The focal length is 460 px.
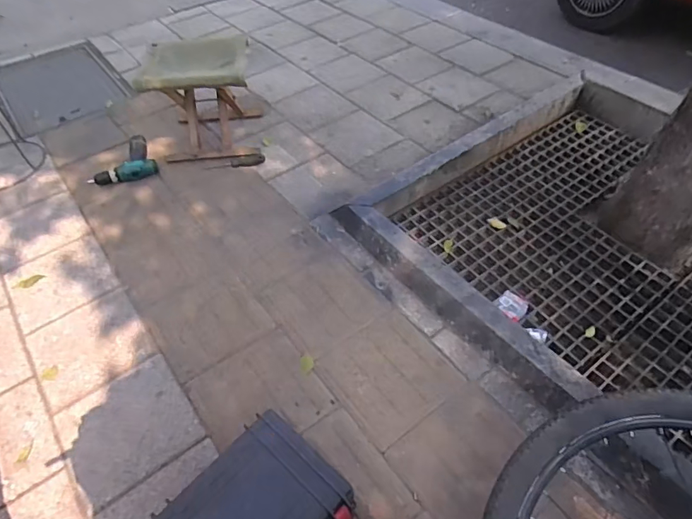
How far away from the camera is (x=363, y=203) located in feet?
4.327

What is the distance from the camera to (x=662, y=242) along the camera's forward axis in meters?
1.221

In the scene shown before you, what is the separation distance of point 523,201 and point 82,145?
1.435 meters

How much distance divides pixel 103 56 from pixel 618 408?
87.24 inches

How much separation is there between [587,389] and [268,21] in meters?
2.009

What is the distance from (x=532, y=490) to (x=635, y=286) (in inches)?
28.39

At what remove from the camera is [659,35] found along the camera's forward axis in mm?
2131

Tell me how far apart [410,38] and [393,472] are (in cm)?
172.0

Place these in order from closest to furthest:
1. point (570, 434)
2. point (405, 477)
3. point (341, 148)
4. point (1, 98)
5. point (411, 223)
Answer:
point (570, 434) < point (405, 477) < point (411, 223) < point (341, 148) < point (1, 98)

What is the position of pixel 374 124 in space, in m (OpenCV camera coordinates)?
(0.100, -0.472, 1.617)

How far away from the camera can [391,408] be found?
0.974 m

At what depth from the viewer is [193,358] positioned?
41.48 inches

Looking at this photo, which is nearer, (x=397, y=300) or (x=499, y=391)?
(x=499, y=391)

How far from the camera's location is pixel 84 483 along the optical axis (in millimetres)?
884

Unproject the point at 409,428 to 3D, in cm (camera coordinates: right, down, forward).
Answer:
(13.0, 34.5, 94.7)

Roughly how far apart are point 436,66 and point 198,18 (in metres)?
1.211

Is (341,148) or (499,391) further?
(341,148)

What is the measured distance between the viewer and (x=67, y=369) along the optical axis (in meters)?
1.042

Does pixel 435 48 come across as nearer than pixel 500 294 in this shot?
No

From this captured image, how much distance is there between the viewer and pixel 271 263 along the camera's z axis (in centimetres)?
123.4

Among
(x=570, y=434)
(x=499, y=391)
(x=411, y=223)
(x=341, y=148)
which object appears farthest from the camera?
(x=341, y=148)

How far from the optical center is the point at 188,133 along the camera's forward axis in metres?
1.533

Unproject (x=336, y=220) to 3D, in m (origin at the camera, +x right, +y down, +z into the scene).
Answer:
(-0.028, -0.110, 1.320)
